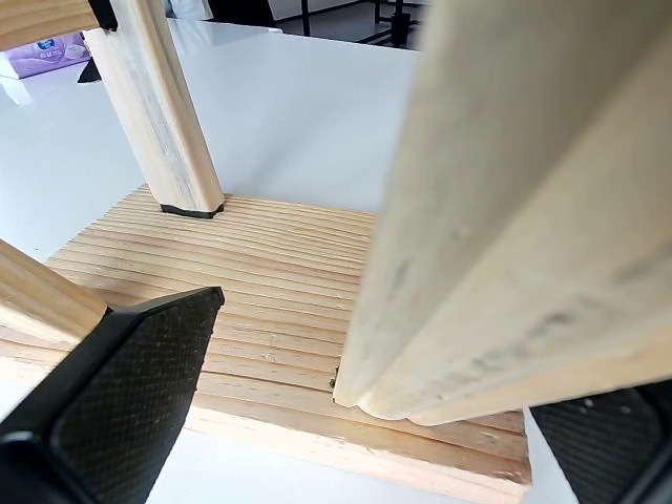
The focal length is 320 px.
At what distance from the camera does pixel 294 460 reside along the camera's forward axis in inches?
5.10

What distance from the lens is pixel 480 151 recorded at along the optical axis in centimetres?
4.0

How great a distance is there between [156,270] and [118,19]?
116 millimetres

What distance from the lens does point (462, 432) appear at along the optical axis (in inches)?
4.33

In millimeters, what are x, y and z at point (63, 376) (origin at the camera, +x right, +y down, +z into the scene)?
(-46, 17, 52)

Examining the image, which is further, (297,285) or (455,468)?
(297,285)

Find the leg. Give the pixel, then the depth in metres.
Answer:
(492, 210), 0.043 metres

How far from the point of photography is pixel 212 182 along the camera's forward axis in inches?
7.97

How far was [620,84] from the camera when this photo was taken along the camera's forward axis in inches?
1.30

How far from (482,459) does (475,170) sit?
3.95 inches

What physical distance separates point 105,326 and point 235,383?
0.071m

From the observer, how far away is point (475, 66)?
0.037 m

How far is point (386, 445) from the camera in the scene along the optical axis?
0.108m

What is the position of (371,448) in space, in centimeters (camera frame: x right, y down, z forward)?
(0.8, 5.9, 10.8)

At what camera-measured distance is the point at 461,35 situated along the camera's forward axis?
0.121 feet

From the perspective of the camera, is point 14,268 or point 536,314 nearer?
point 536,314

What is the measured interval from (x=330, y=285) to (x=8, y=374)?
0.491ft

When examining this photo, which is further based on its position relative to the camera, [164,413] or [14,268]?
[14,268]
